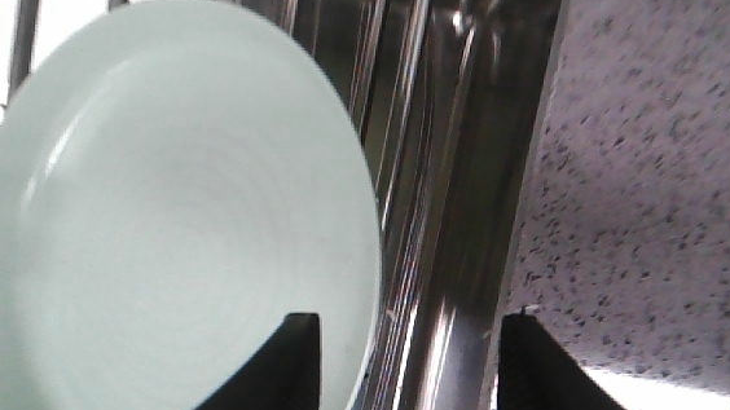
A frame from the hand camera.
(1) Which side would I find the plate near (188,202) on relative to my fingers, left or right?
Solution: Left.
(2) Measured only along the gripper's pointing direction, how far away from the fingertips is the plate near (188,202)?
Solution: 12.0 centimetres.
